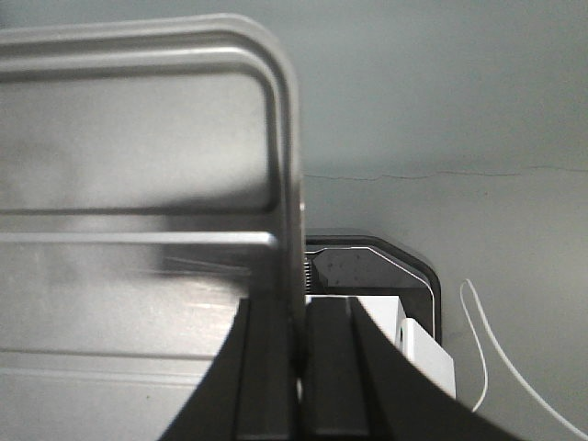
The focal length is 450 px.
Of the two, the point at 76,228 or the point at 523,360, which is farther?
the point at 523,360

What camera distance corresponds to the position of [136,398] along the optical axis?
5.64 inches

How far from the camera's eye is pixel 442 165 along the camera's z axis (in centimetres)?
87.2

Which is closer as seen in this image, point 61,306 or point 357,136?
point 61,306

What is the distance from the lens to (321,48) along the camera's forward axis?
0.939 m

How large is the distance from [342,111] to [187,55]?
2.730ft

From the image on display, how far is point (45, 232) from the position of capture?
146mm

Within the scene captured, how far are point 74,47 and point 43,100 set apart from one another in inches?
0.93

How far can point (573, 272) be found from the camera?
963 millimetres

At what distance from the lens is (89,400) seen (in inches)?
5.78

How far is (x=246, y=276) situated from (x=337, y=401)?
58 millimetres

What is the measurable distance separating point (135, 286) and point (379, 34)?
90.4 cm

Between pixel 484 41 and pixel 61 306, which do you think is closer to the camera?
pixel 61 306

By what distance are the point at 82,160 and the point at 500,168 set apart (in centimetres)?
93.9

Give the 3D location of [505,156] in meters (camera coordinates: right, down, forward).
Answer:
(0.419, -0.096, 0.906)

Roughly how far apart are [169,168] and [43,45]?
0.157 ft

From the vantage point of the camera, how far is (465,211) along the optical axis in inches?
37.36

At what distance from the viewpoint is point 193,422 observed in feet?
0.223

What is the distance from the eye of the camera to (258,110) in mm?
128

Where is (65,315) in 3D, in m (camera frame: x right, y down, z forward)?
(-0.072, 0.035, 0.144)

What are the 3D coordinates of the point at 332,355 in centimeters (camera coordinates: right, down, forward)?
(0.8, 3.0, 9.1)
